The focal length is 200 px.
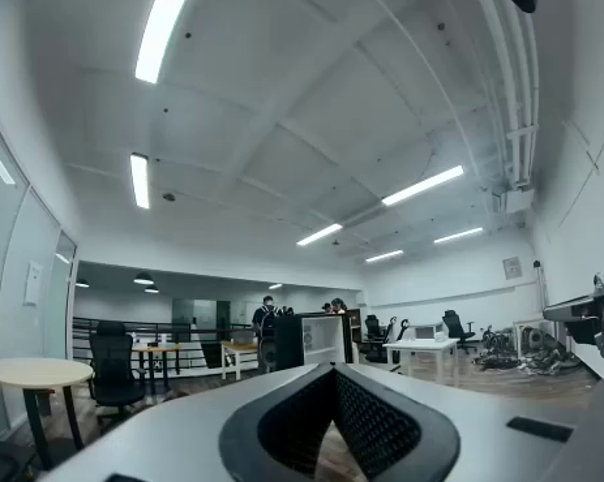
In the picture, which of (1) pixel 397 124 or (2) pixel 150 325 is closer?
(1) pixel 397 124

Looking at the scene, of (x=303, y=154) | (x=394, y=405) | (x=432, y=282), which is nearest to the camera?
(x=394, y=405)

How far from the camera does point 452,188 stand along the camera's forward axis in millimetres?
3389

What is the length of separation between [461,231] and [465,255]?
1.063 m

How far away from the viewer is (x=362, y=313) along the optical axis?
636.7 cm

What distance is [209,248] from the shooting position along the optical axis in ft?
14.363

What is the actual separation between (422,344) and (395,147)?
3.022m

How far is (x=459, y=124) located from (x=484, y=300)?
4866 mm

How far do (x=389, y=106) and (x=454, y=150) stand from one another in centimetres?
136.4

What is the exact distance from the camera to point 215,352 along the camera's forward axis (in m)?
4.355

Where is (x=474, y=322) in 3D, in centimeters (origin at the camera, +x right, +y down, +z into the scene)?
(446.9, 203.2, 371.6)

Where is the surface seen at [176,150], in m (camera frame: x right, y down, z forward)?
(-2.109, -1.552, 3.030)

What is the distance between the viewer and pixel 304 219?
16.872 ft

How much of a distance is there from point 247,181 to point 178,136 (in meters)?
1.495

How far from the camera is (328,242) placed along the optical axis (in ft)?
19.870

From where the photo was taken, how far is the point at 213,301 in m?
5.227

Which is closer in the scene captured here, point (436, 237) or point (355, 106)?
point (355, 106)

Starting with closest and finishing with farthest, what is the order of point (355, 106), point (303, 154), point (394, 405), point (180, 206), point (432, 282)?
point (394, 405) < point (355, 106) < point (303, 154) < point (180, 206) < point (432, 282)

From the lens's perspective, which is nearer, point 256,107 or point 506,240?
point 256,107

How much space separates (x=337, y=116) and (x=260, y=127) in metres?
1.097

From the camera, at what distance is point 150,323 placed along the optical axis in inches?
167.09

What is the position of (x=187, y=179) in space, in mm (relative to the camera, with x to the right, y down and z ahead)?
(-2259, -1250, 3687)

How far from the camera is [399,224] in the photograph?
4.937 m
